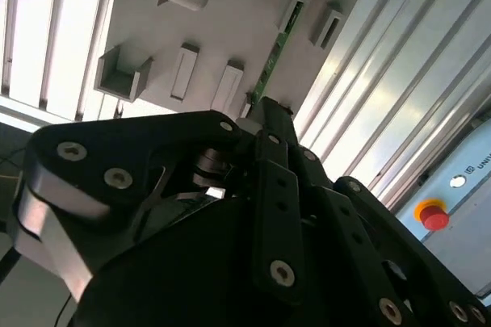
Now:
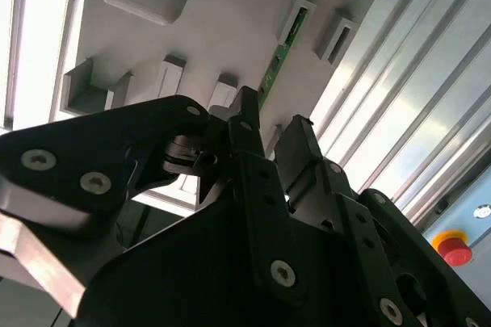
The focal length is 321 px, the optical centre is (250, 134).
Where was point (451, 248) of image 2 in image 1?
[430, 213]
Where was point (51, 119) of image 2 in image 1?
[81, 101]
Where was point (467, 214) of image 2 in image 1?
[445, 184]
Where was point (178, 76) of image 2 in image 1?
[193, 61]
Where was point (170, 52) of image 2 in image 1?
[186, 41]
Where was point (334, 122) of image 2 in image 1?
[328, 102]
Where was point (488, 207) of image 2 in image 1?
[462, 177]
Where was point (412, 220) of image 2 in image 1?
[398, 192]
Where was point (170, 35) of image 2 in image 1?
[187, 26]
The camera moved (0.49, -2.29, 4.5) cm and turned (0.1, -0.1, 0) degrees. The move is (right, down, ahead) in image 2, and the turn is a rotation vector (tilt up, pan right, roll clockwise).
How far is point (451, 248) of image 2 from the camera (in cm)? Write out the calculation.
Match in image 1: (430, 213)
Lens distortion: small
Corrected for the turn = (430, 213) rotated by (-0.1, 0.1, 0) degrees = (431, 214)
Shift in y = 214 - 248 = -34 px
Pixels from centre = 214 - 134 = 80 px
Depth = (focal length * move down - pixels from centre * move ahead) / shift = (321 * (-2.29) - 80 * 4.5) / (-34) = (-735.09 - 360) / (-34) = -1095.09 / (-34) = 32.2 cm
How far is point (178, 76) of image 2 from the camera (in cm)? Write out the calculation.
Match in image 1: (193, 61)
Lens distortion: small
Corrected for the turn = (193, 61) rotated by (-0.1, 0.1, 0) degrees = (194, 62)
Shift in x = 194 - 178 = 16 px
Pixels from centre = 194 - 250 = -56 px
Depth = (focal length * move right - pixels from centre * move ahead) / shift = (321 * 0.49 - (-56) * 4.5) / 16 = (157.29 - (-252)) / 16 = 409.29 / 16 = 25.6 cm
